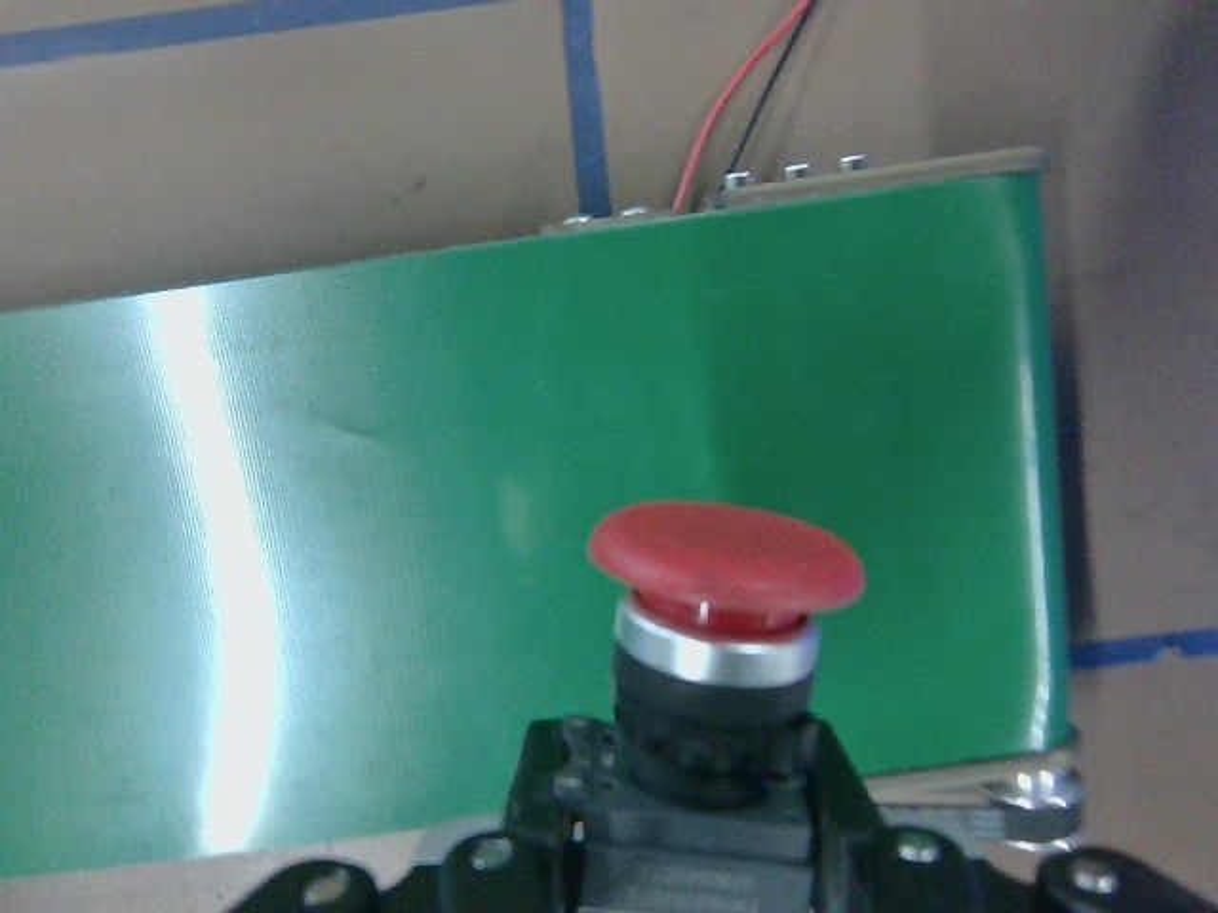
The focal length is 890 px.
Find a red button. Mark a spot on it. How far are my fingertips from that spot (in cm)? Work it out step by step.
Where the fingertips would meet: pixel (677, 775), depth ≈ 16.0 cm
Red button: pixel (720, 571), depth ≈ 13.2 cm
Forward = object depth - fingertip depth = 13.2 - 16.0 = -2.8 cm
Right of the fingertips ≈ 0.4 cm
Down from the fingertips ≈ -4.0 cm
Straight-line distance = √(forward² + right² + down²) = √((-2.8)² + 0.4² + (-4.0)²) = 4.9 cm
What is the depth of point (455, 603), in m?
0.231
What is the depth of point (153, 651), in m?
0.233
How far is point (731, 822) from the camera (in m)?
0.121
